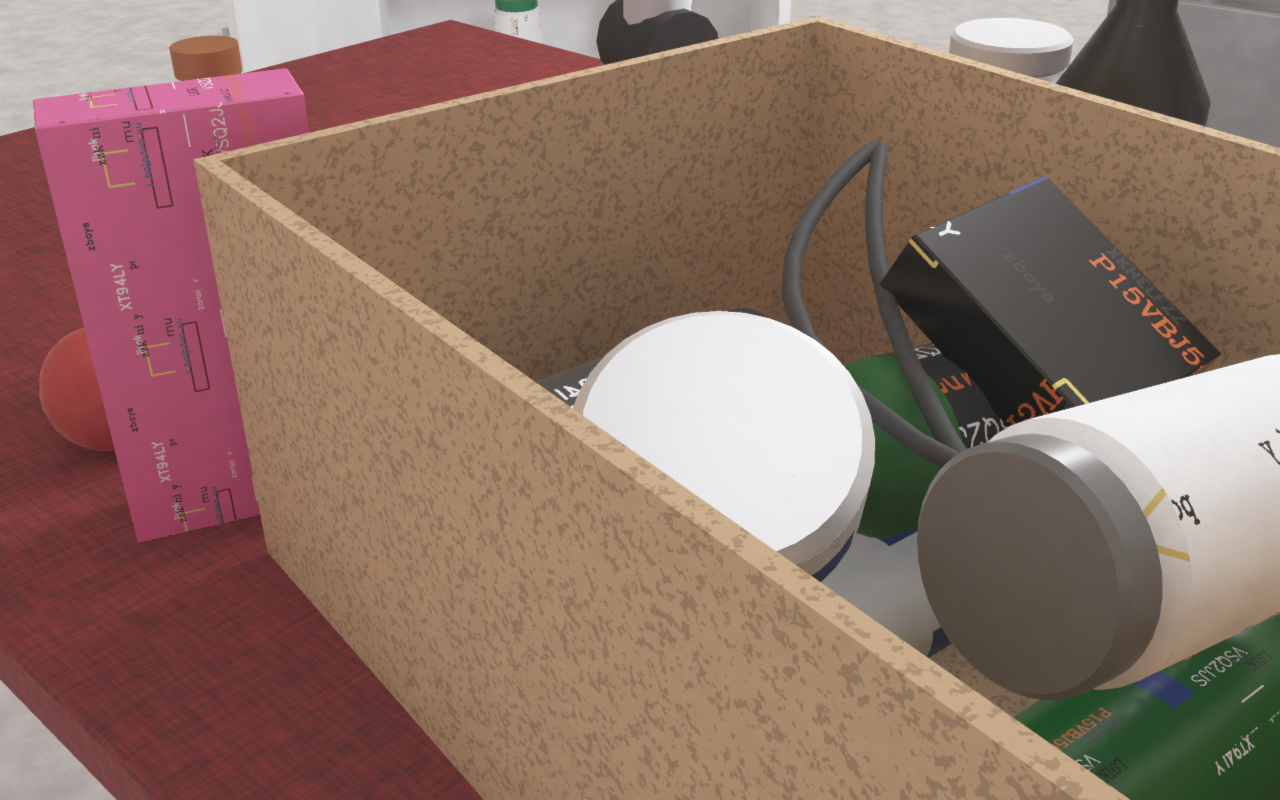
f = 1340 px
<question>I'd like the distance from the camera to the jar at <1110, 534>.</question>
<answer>28.9 cm</answer>
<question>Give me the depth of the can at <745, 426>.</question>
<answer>36.7 cm</answer>
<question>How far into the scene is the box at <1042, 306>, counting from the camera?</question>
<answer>43.1 cm</answer>
